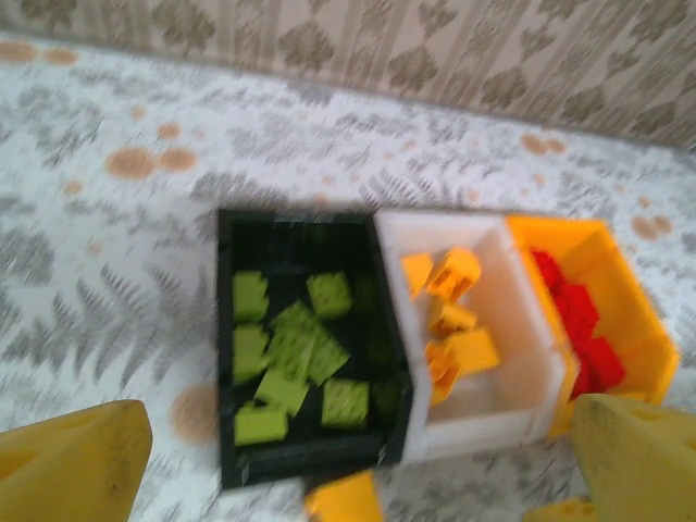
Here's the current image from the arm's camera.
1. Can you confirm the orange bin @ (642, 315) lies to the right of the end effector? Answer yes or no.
Yes
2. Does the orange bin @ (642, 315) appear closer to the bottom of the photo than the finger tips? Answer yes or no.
No.
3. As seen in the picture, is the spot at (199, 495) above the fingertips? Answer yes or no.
No.
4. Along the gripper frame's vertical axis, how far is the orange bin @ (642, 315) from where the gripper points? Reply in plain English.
Shift 13.1cm down.
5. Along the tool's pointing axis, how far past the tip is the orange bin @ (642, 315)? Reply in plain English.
It's 24.1cm.
